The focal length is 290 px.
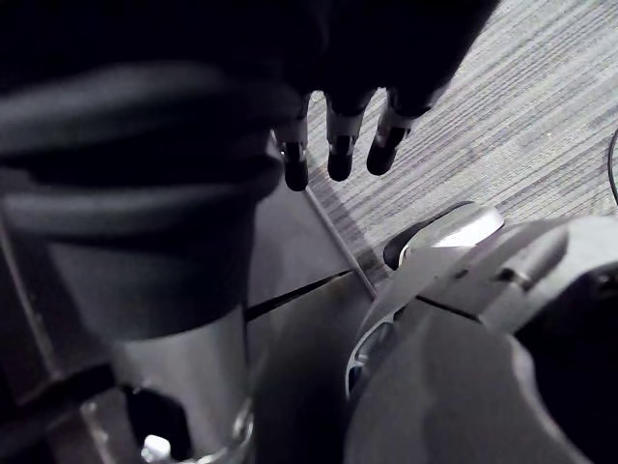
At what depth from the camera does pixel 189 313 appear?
6.4cm

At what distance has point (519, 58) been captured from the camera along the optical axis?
1.694 feet

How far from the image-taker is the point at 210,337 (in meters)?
0.068

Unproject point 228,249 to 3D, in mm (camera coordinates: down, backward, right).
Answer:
(1, -64, -16)

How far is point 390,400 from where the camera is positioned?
12.5 centimetres

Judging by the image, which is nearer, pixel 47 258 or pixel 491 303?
pixel 47 258

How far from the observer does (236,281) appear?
0.070m

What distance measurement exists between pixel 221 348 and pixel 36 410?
0.133 feet

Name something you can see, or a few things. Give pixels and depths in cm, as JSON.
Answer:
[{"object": "striped floor", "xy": [521, 116], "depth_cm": 52.0}]

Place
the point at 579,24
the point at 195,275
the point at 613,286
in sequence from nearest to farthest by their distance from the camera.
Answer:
the point at 195,275 < the point at 613,286 < the point at 579,24

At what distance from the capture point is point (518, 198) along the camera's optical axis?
0.530m

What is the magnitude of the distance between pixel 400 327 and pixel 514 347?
0.198ft

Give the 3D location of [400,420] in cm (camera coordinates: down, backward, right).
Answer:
(7.0, -11.4, 3.9)

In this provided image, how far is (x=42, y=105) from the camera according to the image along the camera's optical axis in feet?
0.124

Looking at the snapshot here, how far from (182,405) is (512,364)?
0.316ft

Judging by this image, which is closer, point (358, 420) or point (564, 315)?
point (564, 315)

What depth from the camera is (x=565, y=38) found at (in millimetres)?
492

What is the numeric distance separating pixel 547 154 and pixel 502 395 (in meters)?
0.601
